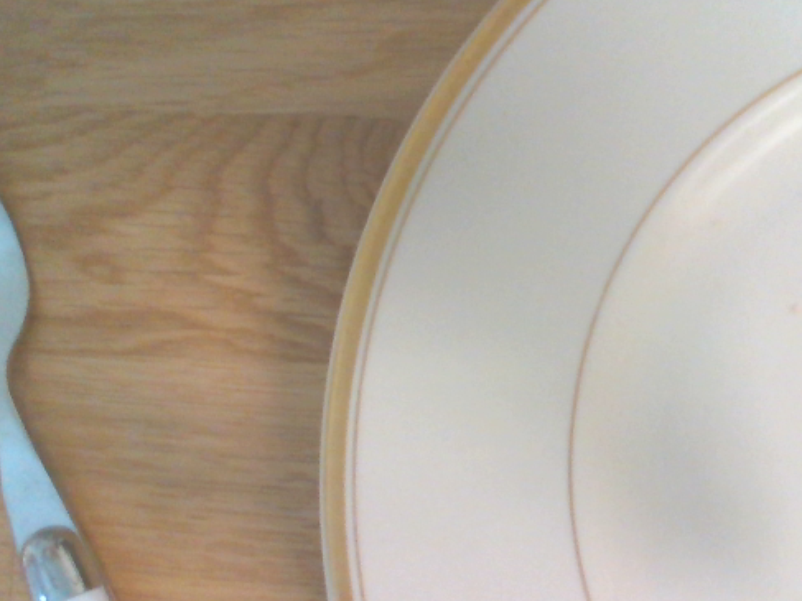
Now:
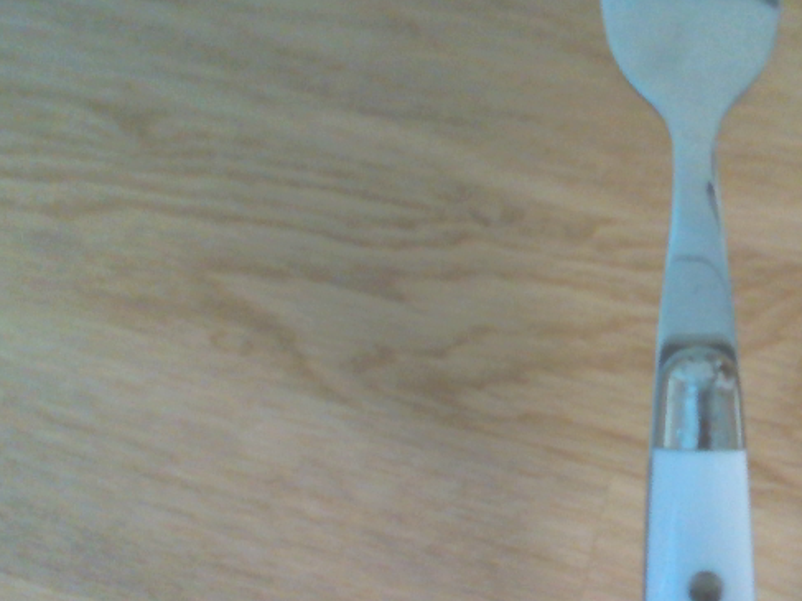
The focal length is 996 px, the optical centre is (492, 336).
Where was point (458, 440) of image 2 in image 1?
out of view
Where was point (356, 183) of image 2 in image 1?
out of view
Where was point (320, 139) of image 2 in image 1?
out of view
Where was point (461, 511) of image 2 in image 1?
out of view
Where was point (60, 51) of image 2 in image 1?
out of view
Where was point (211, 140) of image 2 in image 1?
out of view
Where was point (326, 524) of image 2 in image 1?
out of view
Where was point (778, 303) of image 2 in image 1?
[163, 155]
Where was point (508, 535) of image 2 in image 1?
out of view
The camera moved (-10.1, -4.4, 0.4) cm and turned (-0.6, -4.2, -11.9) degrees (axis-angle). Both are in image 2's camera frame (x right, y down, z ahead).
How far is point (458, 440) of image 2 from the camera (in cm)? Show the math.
Match in image 1: out of view, so can't triangulate
Estimated depth ≈ 20.7 cm
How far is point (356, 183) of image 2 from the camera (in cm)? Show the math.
Match in image 1: out of view, so can't triangulate
Estimated depth ≈ 21.0 cm
